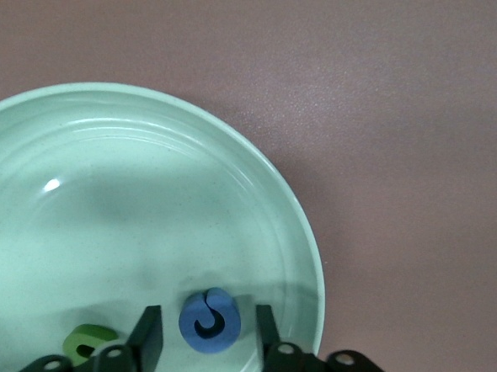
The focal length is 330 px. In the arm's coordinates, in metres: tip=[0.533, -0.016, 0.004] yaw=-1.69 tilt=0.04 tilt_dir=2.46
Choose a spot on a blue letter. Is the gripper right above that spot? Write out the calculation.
Blue letter: pixel (208, 320)
Where the gripper would land: (207, 321)
Gap right in the image ≈ 0.001 m
Gap up in the image ≈ 0.002 m
Image right, in the arm's axes = (cos(yaw), sin(yaw)) = (cos(-1.69), sin(-1.69)) = (-0.119, -0.993)
Image up, in the arm's axes = (-sin(yaw), cos(yaw)) = (0.993, -0.119)
Move = gap right × image right + gap up × image up = 0.001 × (-0.119, -0.993) + 0.002 × (0.993, -0.119) = (0.002, -0.001) m
Goal = tip + move = (0.533, -0.016) + (0.002, -0.001) = (0.535, -0.017) m
Distance to move = √(0.002² + (-0.001)²) = 0.002 m
Lined up (within 0.02 m)? 0.002 < 0.02, so yes
